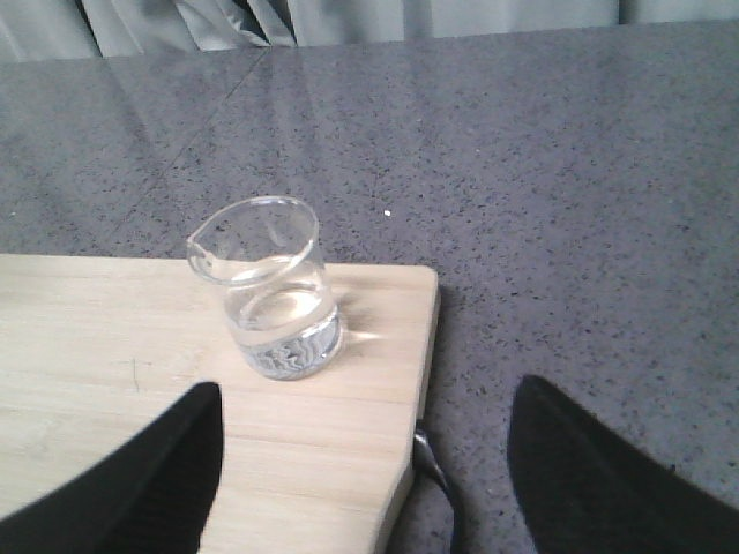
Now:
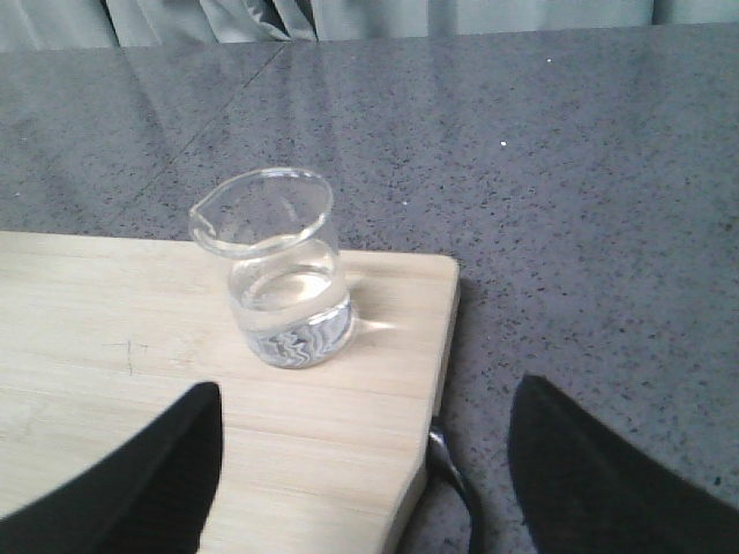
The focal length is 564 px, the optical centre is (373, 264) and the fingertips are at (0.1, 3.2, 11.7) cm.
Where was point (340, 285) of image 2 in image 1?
[328, 300]
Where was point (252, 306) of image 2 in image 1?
[248, 327]
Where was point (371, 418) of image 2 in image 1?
[361, 424]
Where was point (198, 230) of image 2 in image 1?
[194, 257]
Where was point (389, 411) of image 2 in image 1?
[377, 417]
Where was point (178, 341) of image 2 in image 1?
[179, 357]
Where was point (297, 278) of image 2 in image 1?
[288, 295]
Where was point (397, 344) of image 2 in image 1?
[383, 353]
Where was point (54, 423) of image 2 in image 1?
[69, 439]
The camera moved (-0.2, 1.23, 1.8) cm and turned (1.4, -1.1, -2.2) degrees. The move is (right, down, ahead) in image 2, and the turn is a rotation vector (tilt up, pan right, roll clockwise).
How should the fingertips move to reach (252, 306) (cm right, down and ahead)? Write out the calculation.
Same point in image 1: (248, 327)
Lens distortion: small
Corrected for the turn = (248, 327) rotated by (-1.4, 1.1, 2.2) degrees = (256, 336)
Disparity in y = 336 - 306 = 30 px
Pixels from centre = 336 - 264 = 72 px
Depth = (focal length × move down - pixels from centre × move ahead) / disparity = (564 × 1.23 - 72 × 1.8) / 30 = (693.72 - 129.6) / 30 = 564.12 / 30 = 18.8 cm
Right of the camera = (x - centre x) × depth / focal length = (252 - 373) × 18.8 / 564 = -4.0 cm
Down from the camera = (y - centre y) × depth / focal length = (306 - 264) × 18.8 / 564 = 1.4 cm
Offset = (right, down, depth) - fingertips = (-4.0, 1.4, 18.8) - (0.1, 3.2, 11.7) = (-4.1, -1.8, 7.1) cm
Would closing now pinch that exact spot? no
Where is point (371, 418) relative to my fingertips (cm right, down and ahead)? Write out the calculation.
Same point in image 1: (361, 424)
Lens distortion: small
Corrected for the turn = (361, 424) rotated by (-1.4, 1.1, 2.2) degrees = (365, 439)
Disparity in y = 439 - 418 = 21 px
Pixels from centre = 439 - 264 = 175 px
Depth = (focal length × move down - pixels from centre × move ahead) / disparity = (564 × 1.23 - 175 × 1.8) / 21 = (693.72 - 315) / 21 = 378.72 / 21 = 18.0 cm
Right of the camera = (x - centre x) × depth / focal length = (371 - 373) × 18.0 / 564 = -0.1 cm
Down from the camera = (y - centre y) × depth / focal length = (418 - 264) × 18.0 / 564 = 4.9 cm
Offset = (right, down, depth) - fingertips = (-0.1, 4.9, 18.0) - (0.1, 3.2, 11.7) = (-0.2, 1.7, 6.3) cm
Would closing now pinch that exact spot? no
